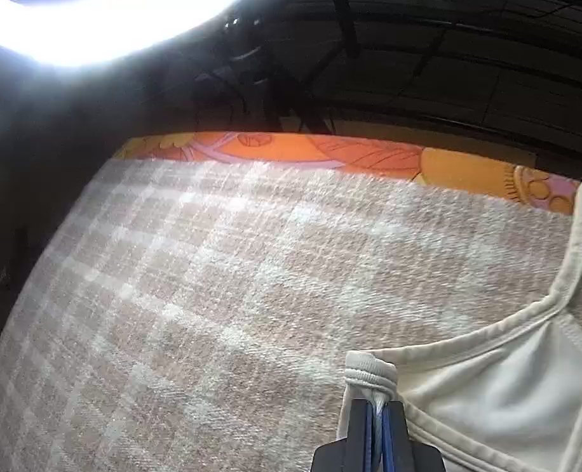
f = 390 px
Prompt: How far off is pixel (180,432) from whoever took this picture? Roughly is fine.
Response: 154 mm

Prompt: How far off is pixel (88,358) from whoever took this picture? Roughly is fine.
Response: 204 mm

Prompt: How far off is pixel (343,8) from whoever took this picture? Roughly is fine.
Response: 583 mm

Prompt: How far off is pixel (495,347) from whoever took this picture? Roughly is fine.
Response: 126 mm

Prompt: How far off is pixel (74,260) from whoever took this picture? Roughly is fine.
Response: 266 mm

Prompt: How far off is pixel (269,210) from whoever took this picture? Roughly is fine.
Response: 206 mm

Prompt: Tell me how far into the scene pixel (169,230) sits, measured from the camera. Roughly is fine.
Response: 232 mm

